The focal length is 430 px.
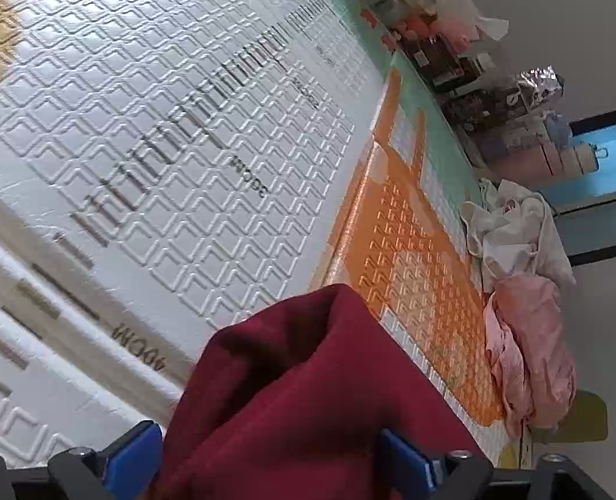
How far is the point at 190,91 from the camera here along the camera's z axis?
0.211m

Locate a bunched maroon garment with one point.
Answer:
[301, 409]

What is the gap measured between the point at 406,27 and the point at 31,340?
67.3cm

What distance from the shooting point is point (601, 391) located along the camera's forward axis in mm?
1306

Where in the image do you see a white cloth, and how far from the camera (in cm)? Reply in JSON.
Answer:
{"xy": [513, 232], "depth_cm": 58.9}

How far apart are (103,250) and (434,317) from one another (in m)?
0.287

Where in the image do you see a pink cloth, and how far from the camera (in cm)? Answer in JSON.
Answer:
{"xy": [536, 346], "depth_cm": 46.9}

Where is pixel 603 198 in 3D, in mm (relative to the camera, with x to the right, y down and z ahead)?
(1453, -322, 1747)

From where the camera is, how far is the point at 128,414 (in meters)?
0.137

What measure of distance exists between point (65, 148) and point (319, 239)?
154 millimetres

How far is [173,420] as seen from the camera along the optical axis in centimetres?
14.7

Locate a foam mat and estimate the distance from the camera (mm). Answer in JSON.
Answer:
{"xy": [158, 152], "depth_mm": 185}

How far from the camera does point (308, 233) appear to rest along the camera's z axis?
0.251m

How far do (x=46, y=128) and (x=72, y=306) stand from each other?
0.244 ft

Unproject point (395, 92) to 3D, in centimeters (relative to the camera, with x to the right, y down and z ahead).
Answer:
(10.6, -19.1, 48.4)

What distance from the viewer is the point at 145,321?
155 millimetres

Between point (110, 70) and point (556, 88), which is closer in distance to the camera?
point (110, 70)

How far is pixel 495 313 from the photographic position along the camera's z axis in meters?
0.508

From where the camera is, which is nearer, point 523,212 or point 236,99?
point 236,99

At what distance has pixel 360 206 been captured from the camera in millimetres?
307

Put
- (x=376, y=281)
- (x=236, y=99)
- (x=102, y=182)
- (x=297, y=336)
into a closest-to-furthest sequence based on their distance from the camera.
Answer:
(x=102, y=182) < (x=297, y=336) < (x=236, y=99) < (x=376, y=281)
